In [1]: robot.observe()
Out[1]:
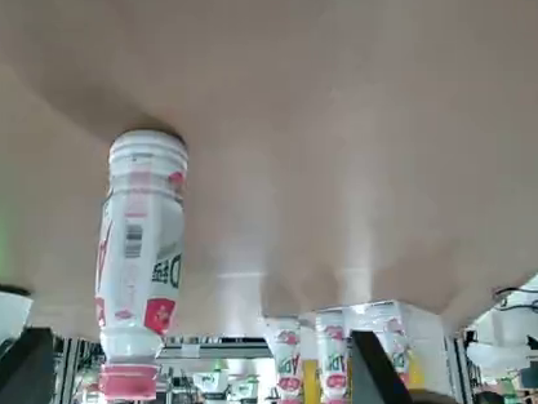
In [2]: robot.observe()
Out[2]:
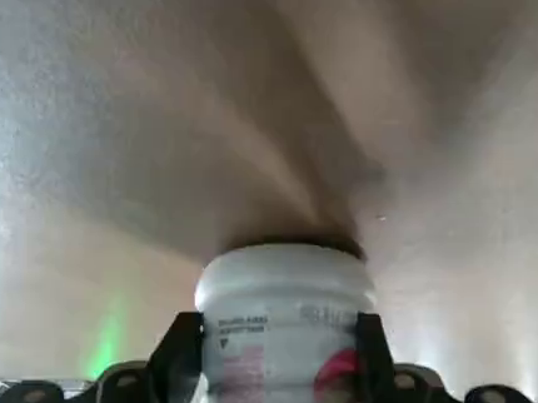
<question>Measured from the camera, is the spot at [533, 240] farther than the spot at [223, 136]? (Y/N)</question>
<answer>Y</answer>
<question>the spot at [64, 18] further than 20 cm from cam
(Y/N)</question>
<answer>N</answer>
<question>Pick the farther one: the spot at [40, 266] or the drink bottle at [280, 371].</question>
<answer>spot at [40, 266]</answer>
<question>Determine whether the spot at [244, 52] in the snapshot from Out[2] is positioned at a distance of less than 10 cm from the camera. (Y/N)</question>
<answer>Y</answer>
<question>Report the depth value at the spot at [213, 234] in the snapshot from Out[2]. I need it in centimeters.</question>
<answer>16.0</answer>
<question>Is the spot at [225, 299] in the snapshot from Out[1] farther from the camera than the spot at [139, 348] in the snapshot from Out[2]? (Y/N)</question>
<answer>Y</answer>
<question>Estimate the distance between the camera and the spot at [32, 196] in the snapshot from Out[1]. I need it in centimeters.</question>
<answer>52.8</answer>
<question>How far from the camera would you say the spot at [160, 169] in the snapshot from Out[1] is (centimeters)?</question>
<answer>39.0</answer>
